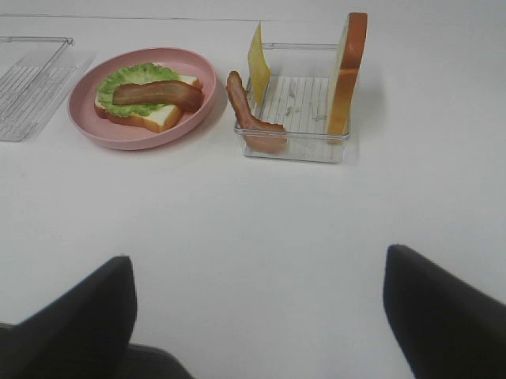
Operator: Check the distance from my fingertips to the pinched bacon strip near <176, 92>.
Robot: 45.0 cm
